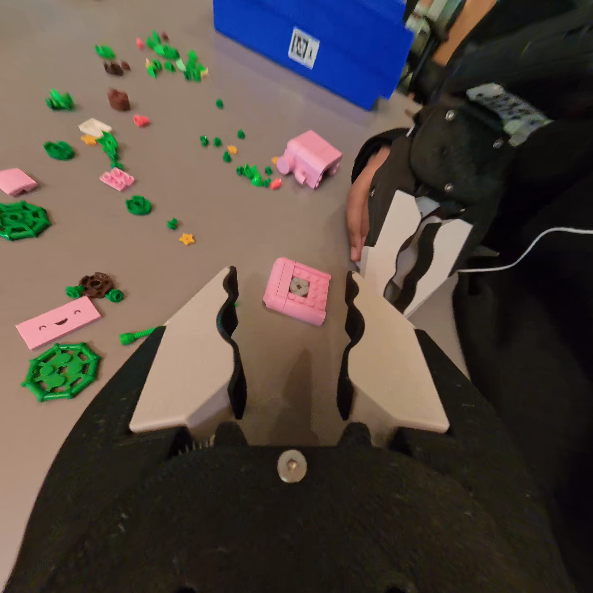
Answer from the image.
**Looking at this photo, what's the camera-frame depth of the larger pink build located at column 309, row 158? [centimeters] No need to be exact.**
It's roughly 25 cm from the lens.

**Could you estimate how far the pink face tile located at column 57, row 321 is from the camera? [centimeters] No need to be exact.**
The depth is 13 cm.

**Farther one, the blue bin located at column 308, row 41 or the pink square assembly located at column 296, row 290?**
The more distant is the blue bin.

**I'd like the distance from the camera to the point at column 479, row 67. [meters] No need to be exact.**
Roughly 0.14 m from the viewpoint.

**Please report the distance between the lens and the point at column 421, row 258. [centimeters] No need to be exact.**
About 20 cm.

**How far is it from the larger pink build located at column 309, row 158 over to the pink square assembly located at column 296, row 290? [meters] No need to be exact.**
About 0.15 m apart.

